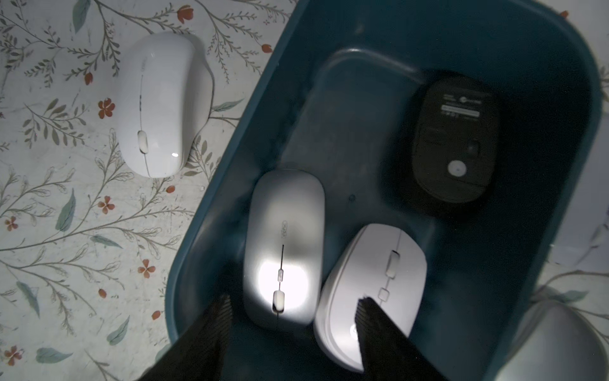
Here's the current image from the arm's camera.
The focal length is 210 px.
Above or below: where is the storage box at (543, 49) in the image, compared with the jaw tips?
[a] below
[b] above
[b] above
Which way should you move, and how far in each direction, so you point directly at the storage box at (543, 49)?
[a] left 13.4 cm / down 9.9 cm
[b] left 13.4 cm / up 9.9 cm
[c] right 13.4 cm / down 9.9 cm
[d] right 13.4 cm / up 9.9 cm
[d] right 13.4 cm / up 9.9 cm
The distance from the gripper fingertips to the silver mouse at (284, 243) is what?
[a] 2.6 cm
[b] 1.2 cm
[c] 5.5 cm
[c] 5.5 cm
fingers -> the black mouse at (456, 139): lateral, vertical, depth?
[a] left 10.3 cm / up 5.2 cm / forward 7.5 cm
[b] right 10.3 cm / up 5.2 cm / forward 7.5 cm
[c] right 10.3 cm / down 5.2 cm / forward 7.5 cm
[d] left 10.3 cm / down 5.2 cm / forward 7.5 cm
[b] right 10.3 cm / up 5.2 cm / forward 7.5 cm
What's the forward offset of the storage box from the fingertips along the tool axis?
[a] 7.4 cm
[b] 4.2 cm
[a] 7.4 cm
